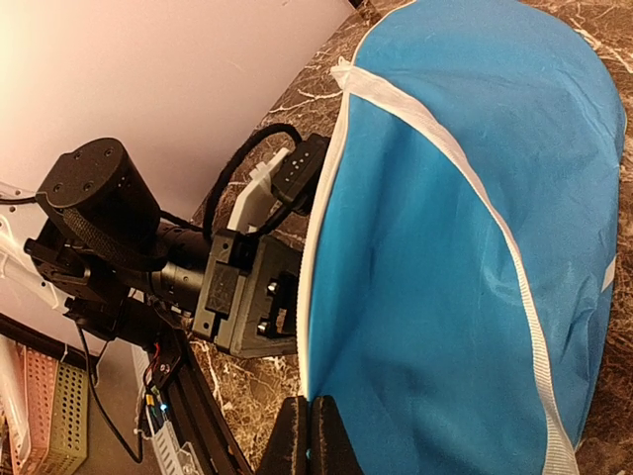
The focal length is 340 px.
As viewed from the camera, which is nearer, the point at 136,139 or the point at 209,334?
the point at 209,334

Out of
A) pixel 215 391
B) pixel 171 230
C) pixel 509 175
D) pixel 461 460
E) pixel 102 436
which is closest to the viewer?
pixel 461 460

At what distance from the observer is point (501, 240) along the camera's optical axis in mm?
162

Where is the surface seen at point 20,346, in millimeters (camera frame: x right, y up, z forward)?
(-584, -221, 494)

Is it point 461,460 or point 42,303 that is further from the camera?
point 42,303

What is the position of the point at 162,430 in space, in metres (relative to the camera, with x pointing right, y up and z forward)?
(-0.175, -0.233, 0.340)

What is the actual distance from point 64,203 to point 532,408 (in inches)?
10.20

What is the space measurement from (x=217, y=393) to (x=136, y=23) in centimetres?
60.0

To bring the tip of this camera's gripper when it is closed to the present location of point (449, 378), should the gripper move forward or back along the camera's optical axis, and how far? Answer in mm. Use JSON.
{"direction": "forward", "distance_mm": 57}

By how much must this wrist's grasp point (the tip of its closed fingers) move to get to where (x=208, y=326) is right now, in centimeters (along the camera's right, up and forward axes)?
(-5.5, 0.4, 8.4)

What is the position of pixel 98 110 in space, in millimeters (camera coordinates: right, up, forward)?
(-366, 224, 489)

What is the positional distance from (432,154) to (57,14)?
2.091 ft

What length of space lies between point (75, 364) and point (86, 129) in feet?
1.572

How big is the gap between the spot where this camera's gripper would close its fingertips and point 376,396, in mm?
73

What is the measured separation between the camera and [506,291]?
152 mm

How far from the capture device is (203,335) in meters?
0.176

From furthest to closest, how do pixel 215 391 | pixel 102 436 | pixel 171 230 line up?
pixel 102 436 > pixel 215 391 > pixel 171 230

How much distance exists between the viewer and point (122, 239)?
181mm

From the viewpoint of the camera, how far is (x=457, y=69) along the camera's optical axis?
8.53 inches

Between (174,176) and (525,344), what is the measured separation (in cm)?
60.9

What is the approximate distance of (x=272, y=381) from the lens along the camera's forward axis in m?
0.277

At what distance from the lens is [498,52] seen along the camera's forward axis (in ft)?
0.681

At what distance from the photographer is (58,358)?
21.52 inches

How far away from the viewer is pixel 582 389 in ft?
0.362

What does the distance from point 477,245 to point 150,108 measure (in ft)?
1.892

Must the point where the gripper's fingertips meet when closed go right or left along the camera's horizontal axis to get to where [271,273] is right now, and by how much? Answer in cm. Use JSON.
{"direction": "left", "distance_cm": 1.9}

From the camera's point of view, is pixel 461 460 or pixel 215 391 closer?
pixel 461 460
